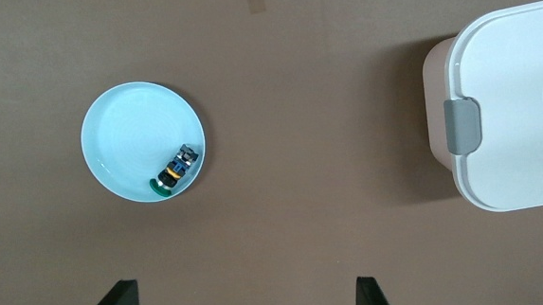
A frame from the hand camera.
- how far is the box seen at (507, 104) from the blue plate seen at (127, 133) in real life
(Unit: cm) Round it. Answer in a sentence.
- Going straight from the blue plate seen at (127, 133) to the box seen at (507, 104) covers 51 centimeters.
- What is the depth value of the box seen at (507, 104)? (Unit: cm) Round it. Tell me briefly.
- The box seen at (507, 104) sits 41 centimeters from the camera.
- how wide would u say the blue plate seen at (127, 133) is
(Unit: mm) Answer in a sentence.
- The blue plate seen at (127, 133) is approximately 189 millimeters in width.
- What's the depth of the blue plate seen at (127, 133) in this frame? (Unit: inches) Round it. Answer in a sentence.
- In camera coordinates, the blue plate seen at (127, 133) has a depth of 22 inches.
